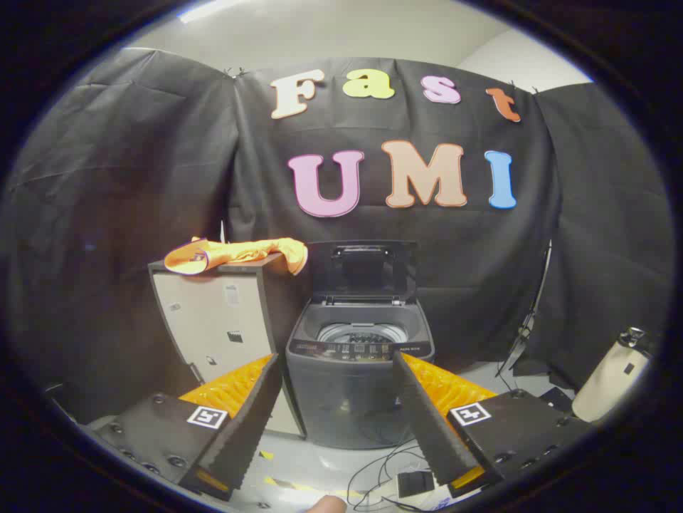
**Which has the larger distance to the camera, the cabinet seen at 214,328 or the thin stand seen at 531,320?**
The thin stand.

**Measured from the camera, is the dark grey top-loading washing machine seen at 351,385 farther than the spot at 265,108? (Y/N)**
N.

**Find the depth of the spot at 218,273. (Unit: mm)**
435 mm.

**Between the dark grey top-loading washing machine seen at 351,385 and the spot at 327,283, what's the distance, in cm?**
37 cm.

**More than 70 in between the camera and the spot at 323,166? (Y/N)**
N.

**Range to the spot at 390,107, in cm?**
74 cm.

